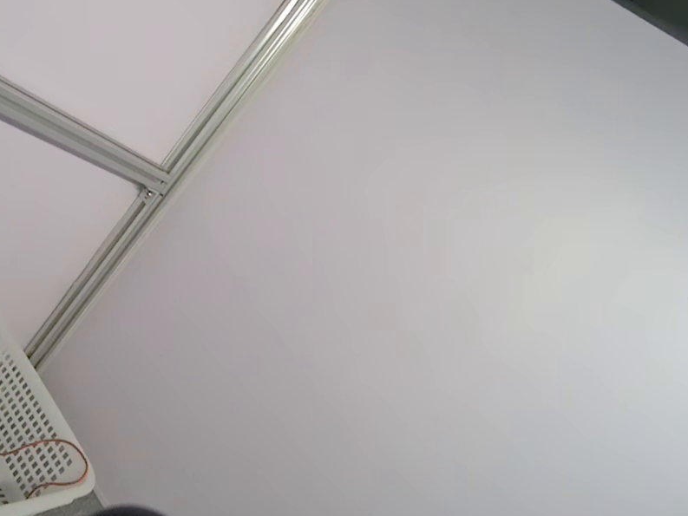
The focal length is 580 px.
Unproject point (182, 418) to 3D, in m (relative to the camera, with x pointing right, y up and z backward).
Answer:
(-0.251, -0.233, -0.869)

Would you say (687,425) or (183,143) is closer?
(687,425)

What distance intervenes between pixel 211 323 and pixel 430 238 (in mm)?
339

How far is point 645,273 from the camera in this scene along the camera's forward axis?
75.7 cm

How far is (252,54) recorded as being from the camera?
91.2 centimetres

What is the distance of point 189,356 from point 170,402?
75 mm

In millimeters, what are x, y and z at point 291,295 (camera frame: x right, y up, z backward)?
(-81, -51, -858)

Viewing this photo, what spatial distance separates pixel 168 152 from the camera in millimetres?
915

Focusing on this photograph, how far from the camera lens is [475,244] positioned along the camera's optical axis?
2.652ft

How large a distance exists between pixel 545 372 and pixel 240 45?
0.595 metres

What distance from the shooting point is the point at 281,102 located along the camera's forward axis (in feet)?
3.000

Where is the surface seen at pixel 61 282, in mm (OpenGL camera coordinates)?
(-477, -37, -913)

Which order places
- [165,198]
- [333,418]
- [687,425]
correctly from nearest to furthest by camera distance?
1. [687,425]
2. [333,418]
3. [165,198]

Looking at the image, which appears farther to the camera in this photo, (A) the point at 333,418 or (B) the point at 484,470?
(A) the point at 333,418

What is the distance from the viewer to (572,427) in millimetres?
746

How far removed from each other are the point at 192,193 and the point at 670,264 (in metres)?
0.632

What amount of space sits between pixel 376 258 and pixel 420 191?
102mm

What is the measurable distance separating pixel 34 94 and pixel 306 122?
39.3 cm

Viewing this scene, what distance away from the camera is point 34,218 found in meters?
0.786

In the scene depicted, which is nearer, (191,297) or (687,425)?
(687,425)

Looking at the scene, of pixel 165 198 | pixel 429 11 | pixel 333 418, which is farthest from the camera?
pixel 165 198

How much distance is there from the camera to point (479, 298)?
796 mm

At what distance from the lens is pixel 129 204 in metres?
0.928
